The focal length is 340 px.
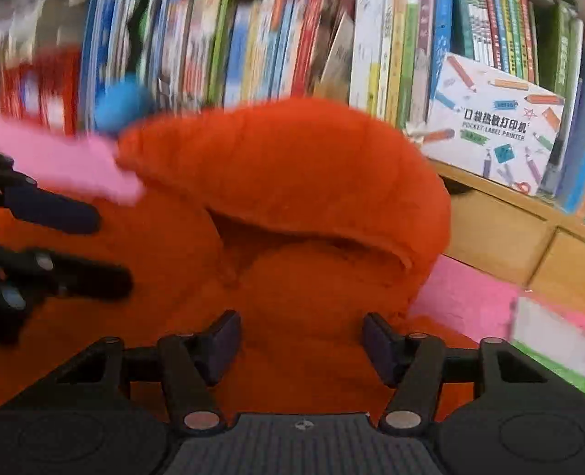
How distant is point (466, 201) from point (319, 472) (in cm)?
26.9

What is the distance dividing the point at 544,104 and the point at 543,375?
0.246 metres

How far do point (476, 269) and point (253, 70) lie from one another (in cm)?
30.6

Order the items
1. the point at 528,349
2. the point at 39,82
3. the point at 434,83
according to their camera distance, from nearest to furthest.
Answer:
the point at 528,349, the point at 434,83, the point at 39,82

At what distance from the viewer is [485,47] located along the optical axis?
259 millimetres

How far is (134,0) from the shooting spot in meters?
0.328

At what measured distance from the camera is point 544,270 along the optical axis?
0.802 ft

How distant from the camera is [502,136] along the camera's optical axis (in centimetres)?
23.2

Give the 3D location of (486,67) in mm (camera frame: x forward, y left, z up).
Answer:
(216, -152, 136)

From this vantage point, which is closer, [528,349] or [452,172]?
[528,349]

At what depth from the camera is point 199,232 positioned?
0.208 metres

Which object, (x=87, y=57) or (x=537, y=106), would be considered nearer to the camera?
(x=537, y=106)

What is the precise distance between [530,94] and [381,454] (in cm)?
28.2

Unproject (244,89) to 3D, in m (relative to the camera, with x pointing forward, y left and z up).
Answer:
(0.361, 0.055, 0.168)

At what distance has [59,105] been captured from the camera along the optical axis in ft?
1.338

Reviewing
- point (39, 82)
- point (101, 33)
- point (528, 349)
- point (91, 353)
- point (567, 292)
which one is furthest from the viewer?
point (39, 82)

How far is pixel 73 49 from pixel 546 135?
0.580 m

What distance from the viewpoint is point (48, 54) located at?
35.0cm

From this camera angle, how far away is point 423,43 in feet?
0.927

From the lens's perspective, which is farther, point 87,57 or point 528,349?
point 87,57

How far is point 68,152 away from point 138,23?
0.648 ft

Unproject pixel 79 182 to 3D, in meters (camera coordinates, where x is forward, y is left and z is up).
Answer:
(0.325, 0.236, 0.061)

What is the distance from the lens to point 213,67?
364 millimetres
